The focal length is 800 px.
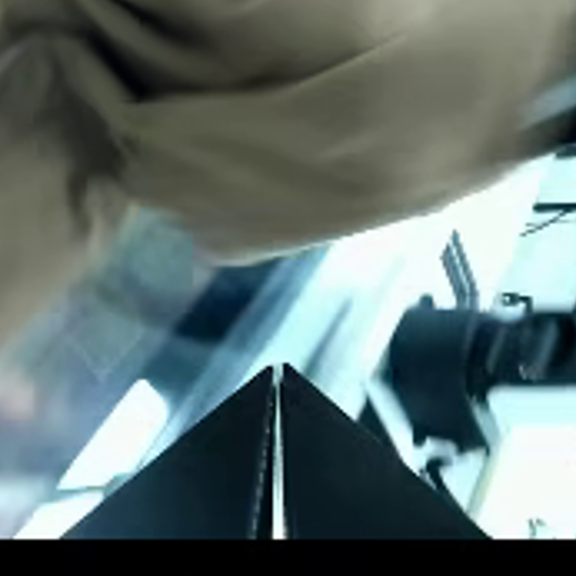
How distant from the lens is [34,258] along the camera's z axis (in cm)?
40.5

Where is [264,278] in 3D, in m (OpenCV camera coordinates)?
(-0.017, -0.007, 0.597)

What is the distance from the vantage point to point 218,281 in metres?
0.55

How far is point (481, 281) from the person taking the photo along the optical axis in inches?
34.14

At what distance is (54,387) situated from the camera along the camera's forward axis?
1.454 feet

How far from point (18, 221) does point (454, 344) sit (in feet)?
1.26

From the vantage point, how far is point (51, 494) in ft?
1.47

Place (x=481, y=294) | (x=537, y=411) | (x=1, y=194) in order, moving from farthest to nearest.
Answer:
(x=481, y=294), (x=537, y=411), (x=1, y=194)

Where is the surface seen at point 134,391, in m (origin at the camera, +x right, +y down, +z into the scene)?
(-0.095, 0.064, 0.495)

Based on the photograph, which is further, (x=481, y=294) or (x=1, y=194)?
(x=481, y=294)

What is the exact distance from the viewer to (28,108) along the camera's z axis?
39.2cm

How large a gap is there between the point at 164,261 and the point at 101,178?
8.6 cm

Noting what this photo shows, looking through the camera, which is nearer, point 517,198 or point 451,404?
point 451,404

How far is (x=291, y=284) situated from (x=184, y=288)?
0.375 ft

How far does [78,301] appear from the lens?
448 millimetres

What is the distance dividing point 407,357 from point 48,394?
1.096 ft

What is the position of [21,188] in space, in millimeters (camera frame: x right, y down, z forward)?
(-132, -50, 393)

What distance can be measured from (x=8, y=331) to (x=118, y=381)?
3.89 inches

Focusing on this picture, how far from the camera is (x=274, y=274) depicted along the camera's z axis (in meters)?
0.60

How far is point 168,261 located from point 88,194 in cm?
9.2

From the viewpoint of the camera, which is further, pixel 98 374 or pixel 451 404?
pixel 451 404

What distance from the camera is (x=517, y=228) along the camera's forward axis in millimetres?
975

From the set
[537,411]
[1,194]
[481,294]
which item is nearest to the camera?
[1,194]
